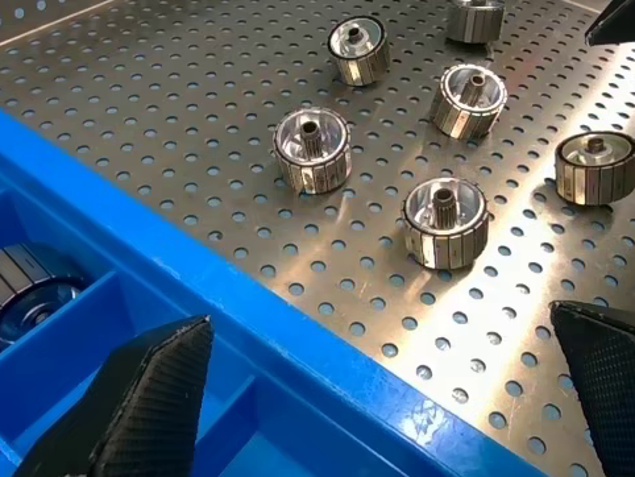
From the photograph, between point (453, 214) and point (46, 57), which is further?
point (46, 57)

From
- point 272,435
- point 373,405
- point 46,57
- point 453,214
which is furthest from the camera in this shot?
point 46,57

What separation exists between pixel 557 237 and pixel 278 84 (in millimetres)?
183

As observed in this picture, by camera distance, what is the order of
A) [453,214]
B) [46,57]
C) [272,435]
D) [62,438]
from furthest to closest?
1. [46,57]
2. [453,214]
3. [272,435]
4. [62,438]

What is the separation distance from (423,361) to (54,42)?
305mm

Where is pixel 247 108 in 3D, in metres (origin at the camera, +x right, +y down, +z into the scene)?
(-0.040, -0.075, 0.304)

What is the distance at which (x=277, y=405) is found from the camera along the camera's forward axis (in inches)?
5.70

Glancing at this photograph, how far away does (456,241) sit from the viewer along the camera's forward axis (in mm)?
221

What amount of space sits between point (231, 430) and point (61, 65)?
0.886ft

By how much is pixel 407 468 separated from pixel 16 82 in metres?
0.311

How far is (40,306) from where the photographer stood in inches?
6.45

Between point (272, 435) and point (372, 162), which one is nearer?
point (272, 435)

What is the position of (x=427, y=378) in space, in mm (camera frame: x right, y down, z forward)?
(42, 54, 196)

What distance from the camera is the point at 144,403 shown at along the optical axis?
0.072 meters

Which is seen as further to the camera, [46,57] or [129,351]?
[46,57]

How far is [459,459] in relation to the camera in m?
0.111

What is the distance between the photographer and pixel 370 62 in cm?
32.0

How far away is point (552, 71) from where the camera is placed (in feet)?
1.163

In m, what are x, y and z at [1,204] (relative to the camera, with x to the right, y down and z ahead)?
(-0.110, -0.012, 0.185)

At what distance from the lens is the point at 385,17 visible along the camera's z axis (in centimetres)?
38.8

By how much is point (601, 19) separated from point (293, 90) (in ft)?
0.551

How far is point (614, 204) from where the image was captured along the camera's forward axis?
267 millimetres
